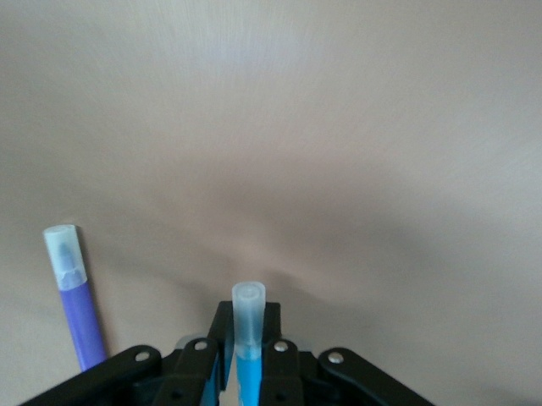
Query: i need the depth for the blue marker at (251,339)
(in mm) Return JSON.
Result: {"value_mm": 154}
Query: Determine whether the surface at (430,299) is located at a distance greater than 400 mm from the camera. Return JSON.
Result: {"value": false}
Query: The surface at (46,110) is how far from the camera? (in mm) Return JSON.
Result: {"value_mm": 170}
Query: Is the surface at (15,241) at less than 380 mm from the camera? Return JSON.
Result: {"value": true}
